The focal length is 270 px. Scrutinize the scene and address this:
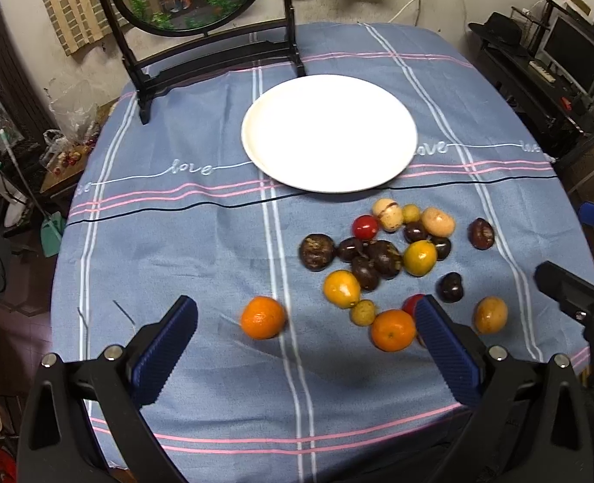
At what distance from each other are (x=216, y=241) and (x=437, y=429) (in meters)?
0.34

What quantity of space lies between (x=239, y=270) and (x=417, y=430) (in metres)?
0.28

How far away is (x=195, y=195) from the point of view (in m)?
0.35

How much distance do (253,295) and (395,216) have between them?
0.611 ft

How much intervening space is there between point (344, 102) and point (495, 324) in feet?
1.33

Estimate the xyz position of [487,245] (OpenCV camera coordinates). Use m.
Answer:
(0.248, 0.011, 0.283)

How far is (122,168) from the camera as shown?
38.7 cm

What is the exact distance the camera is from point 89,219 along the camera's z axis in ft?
1.14

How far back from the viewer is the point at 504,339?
0.790 feet

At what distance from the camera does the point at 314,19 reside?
0.87m

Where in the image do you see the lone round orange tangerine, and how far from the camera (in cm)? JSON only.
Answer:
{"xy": [263, 317], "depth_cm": 25.3}

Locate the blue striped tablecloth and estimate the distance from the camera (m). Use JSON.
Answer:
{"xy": [184, 241], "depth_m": 0.325}

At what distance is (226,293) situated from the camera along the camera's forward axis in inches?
11.78

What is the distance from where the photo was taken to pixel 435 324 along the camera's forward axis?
0.09m

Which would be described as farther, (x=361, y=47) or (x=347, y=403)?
(x=361, y=47)

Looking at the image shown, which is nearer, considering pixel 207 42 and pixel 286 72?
pixel 207 42

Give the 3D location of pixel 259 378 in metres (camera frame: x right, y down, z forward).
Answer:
(-0.041, 0.147, 0.255)

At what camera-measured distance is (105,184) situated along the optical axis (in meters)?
0.37

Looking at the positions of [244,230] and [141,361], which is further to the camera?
[244,230]
